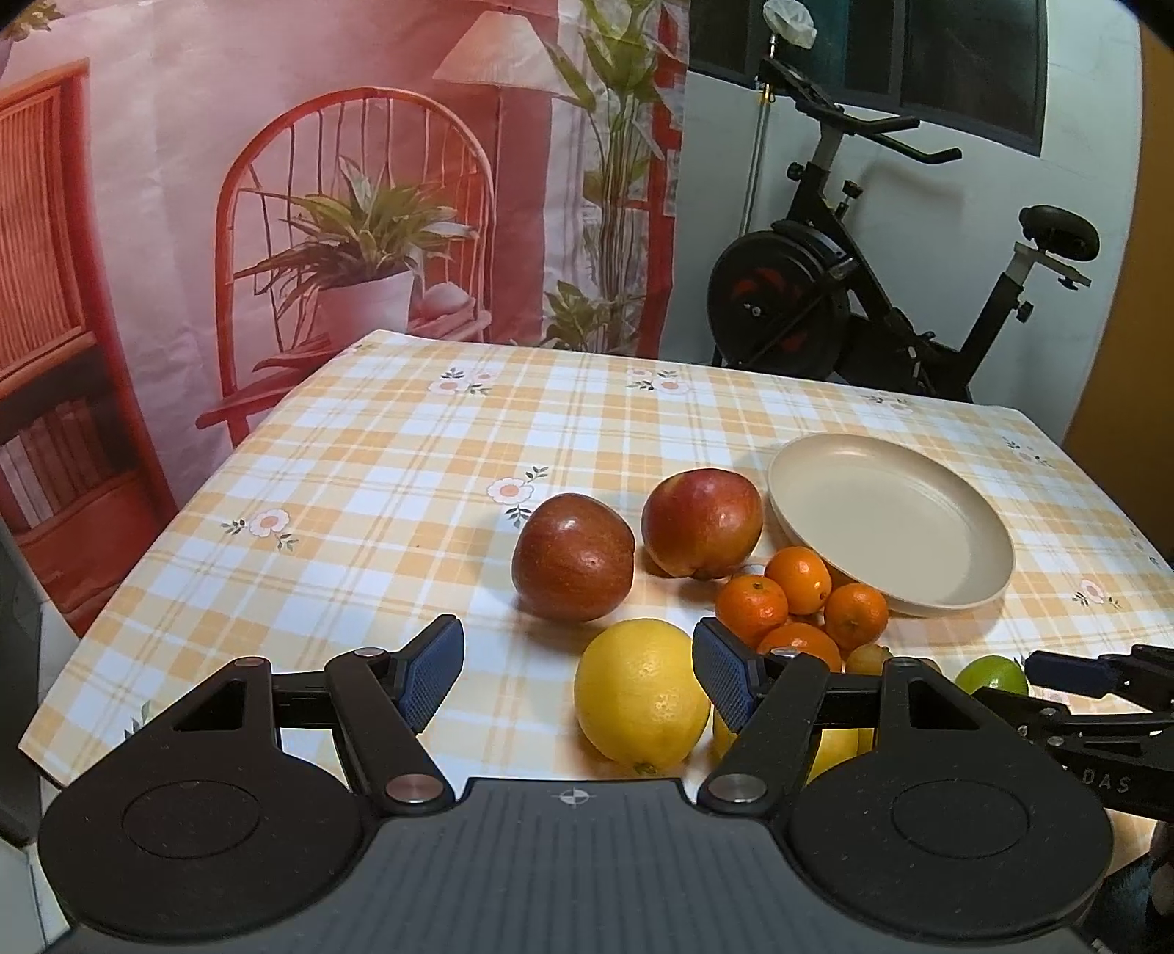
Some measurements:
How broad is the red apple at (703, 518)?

0.067 m.

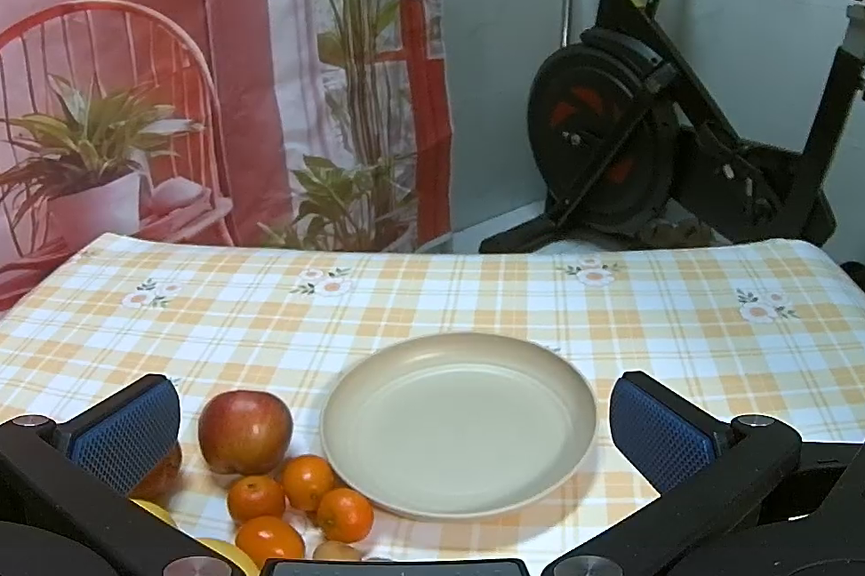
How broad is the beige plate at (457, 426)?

0.192 m.

